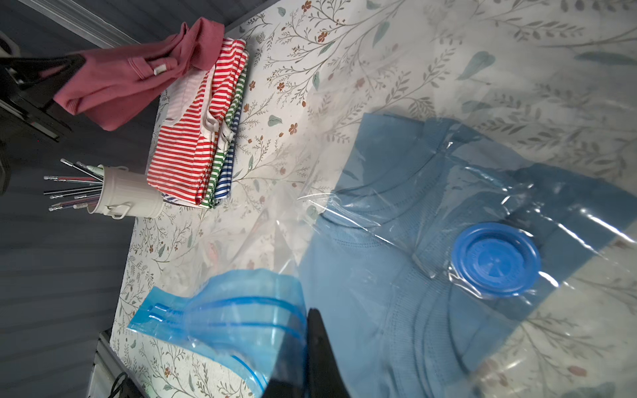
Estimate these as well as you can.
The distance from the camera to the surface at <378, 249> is 23 cm.
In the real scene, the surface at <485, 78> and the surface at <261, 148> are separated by 29 cm, point to point.
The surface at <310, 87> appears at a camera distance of 32 cm.
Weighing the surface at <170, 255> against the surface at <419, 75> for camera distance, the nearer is the surface at <419, 75>.
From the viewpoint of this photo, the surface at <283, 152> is 33 cm away.
